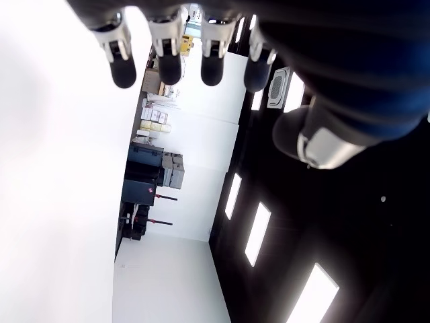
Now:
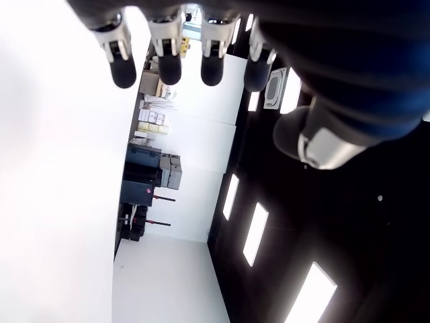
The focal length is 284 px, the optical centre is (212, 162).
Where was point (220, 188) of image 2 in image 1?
[222, 187]
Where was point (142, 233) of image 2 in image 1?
[143, 232]
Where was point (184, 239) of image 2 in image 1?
[186, 238]
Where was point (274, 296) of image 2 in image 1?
[276, 296]
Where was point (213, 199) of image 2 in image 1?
[216, 198]
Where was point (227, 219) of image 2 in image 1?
[229, 218]
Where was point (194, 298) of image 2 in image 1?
[195, 297]
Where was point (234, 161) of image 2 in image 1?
[236, 160]
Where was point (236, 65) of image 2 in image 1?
[238, 65]
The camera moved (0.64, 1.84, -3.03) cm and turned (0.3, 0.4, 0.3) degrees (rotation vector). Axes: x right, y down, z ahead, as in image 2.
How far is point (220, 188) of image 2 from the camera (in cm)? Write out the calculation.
In image 1: (222, 187)
Lens distortion: small
Corrected for the turn = (222, 187) rotated by (-0.3, -0.4, -0.3) degrees = (220, 188)
Shift in x = 220 - 220 = 0 px, too small to triangulate
Estimated depth ≈ 835.0 cm
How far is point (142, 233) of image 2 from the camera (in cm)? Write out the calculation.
In image 1: (143, 232)
Lens distortion: too large to triangulate
Estimated depth ≈ 786.5 cm
